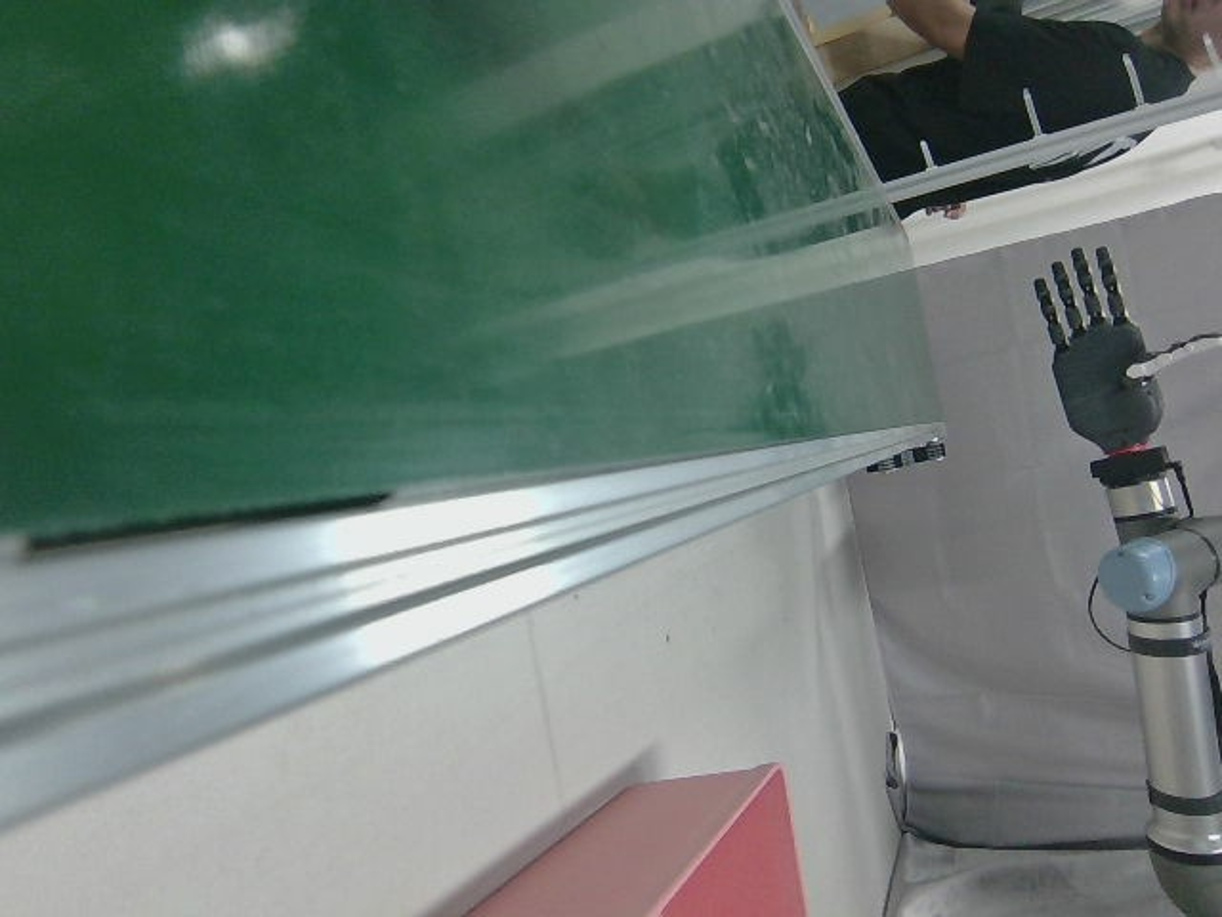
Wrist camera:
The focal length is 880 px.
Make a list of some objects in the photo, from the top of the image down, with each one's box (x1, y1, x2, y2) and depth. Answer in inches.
- green board: [0, 0, 939, 537]; 3.7 in
- black plastic part: [1096, 246, 1128, 323]; 45.1 in
- black plastic part: [1071, 248, 1106, 327]; 45.4 in
- black plastic part: [1052, 262, 1086, 338]; 46.4 in
- black plastic part: [1052, 315, 1163, 453]; 44.1 in
- black plastic part: [1090, 447, 1172, 489]; 42.8 in
- black plastic part: [1128, 630, 1211, 659]; 38.4 in
- red box: [470, 764, 806, 917]; 23.1 in
- black plastic part: [1148, 783, 1222, 816]; 39.4 in

